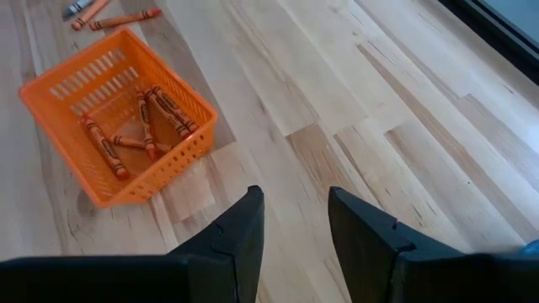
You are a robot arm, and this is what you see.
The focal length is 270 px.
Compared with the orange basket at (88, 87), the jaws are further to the right in the image.
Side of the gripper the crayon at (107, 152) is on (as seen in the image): left
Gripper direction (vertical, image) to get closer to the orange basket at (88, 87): up.
